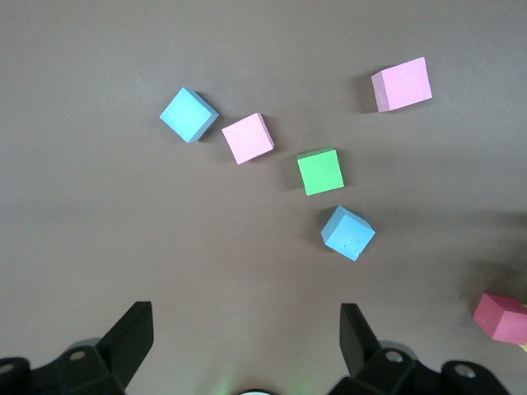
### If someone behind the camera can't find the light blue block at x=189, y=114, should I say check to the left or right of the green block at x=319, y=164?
Left

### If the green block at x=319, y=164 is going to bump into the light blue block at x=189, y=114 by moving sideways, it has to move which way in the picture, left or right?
Left

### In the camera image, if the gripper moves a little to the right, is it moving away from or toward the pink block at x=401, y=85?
Toward

